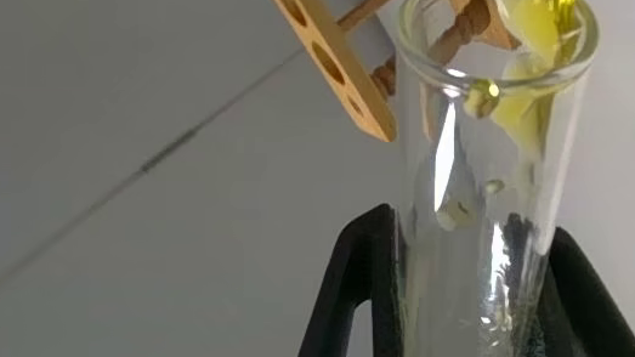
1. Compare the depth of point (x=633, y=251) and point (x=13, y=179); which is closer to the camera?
That would be point (x=633, y=251).
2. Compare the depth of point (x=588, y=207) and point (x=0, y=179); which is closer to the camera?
That would be point (x=588, y=207).
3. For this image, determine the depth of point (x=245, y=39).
Roughly 55.2 centimetres.
